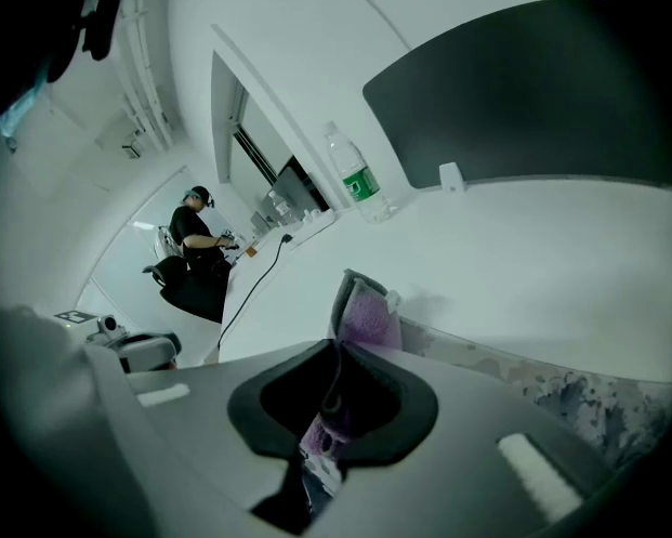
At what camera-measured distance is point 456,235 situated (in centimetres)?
19.0

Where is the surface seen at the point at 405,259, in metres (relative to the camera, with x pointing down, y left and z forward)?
(-0.013, -0.098, 0.221)

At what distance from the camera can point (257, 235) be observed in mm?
2391

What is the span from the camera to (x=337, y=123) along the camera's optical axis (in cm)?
40.0

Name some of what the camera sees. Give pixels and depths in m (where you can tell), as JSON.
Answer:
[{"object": "dark divider panel", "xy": [534, 97]}, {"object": "cloth", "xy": [367, 320], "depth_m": 0.111}]

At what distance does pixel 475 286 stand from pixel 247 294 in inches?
23.97

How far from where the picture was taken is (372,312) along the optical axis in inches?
4.44

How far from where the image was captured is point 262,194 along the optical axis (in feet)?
5.254

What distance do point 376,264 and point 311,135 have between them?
0.564 metres

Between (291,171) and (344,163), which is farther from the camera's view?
(291,171)

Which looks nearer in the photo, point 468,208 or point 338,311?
point 338,311

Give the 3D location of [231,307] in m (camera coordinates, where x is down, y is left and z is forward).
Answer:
(0.150, 0.395, 0.553)

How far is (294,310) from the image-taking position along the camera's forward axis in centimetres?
29.5

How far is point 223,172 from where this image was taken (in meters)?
1.774

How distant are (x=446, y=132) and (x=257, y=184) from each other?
5.938 feet

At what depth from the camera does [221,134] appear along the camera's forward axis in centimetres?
101.0

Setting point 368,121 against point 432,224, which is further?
point 368,121

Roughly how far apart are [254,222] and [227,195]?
833 mm
